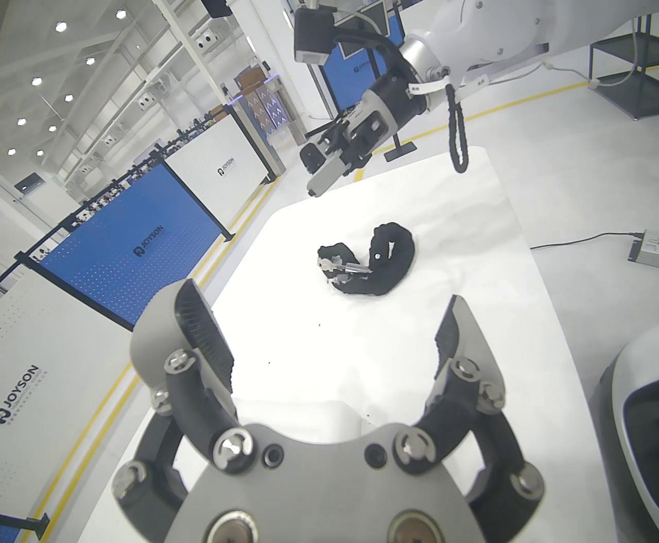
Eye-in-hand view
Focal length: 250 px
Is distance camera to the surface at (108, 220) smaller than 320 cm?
yes
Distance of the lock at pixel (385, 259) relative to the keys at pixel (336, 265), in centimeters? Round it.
My estimate is 7 cm.
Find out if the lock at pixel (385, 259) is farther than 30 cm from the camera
yes
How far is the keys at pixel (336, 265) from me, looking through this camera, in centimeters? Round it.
37 cm.
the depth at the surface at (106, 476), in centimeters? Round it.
Approximately 139 cm.
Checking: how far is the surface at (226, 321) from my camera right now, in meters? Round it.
Close to 0.48 m.
